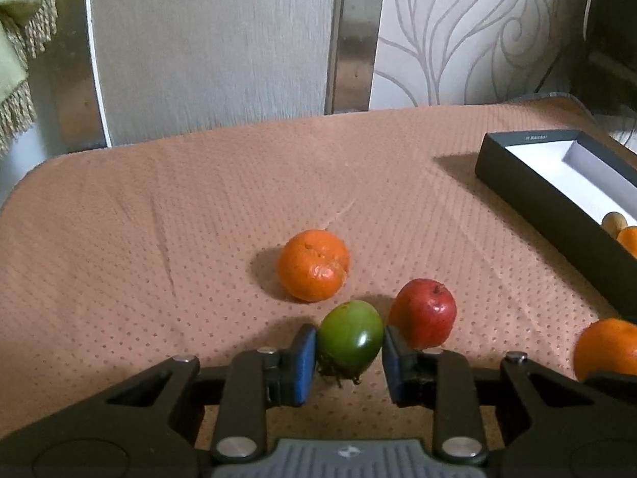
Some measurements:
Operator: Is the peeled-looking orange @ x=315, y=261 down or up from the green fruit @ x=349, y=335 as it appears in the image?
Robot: up
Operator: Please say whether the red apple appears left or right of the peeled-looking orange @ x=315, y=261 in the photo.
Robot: right
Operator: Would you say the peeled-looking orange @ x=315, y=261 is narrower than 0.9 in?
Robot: no
